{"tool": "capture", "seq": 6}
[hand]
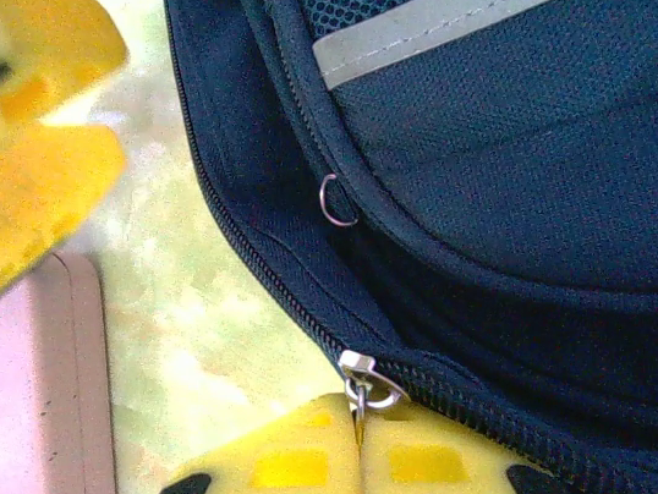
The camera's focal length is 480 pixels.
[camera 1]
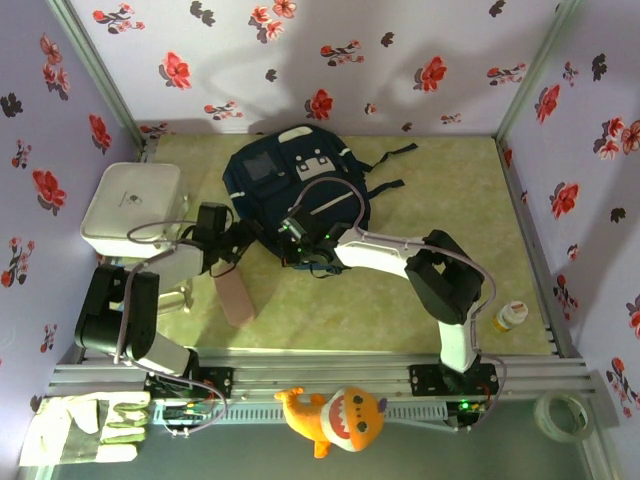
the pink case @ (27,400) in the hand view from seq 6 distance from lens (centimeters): 17.4
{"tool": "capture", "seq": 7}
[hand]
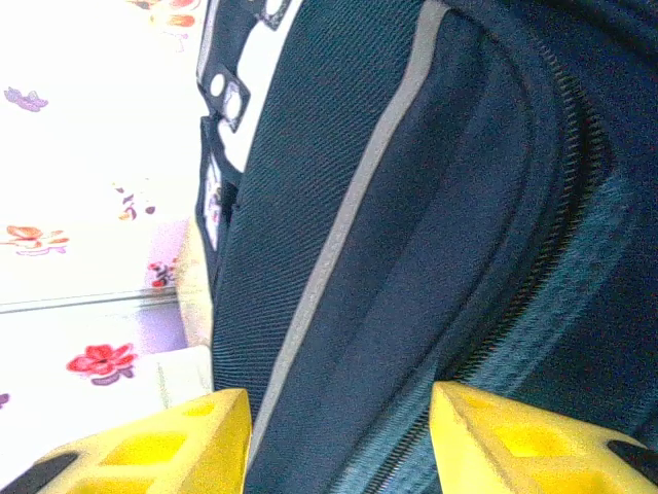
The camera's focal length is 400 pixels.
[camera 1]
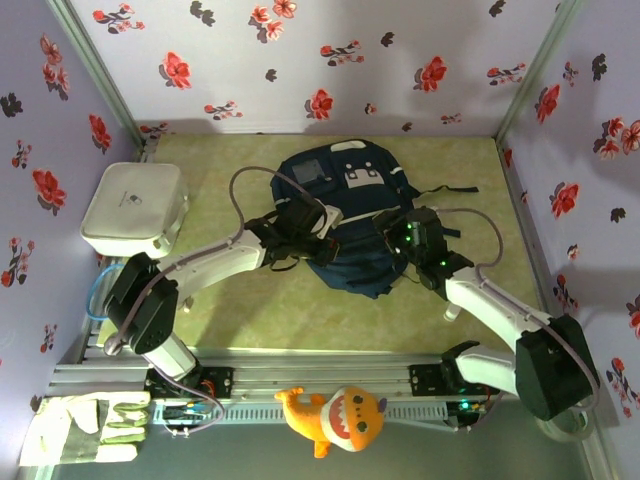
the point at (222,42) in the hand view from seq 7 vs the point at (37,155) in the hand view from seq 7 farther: point at (37,155) in the hand view from seq 7
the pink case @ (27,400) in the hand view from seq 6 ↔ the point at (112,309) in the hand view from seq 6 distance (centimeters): 4.2
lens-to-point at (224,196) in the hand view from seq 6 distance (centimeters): 12.5
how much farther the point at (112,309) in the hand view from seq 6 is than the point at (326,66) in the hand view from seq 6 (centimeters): 9.0
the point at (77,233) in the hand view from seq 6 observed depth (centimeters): 20.8
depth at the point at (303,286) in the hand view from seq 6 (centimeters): 11.2
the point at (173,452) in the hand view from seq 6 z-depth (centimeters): 18.4
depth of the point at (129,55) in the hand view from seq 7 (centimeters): 45.0
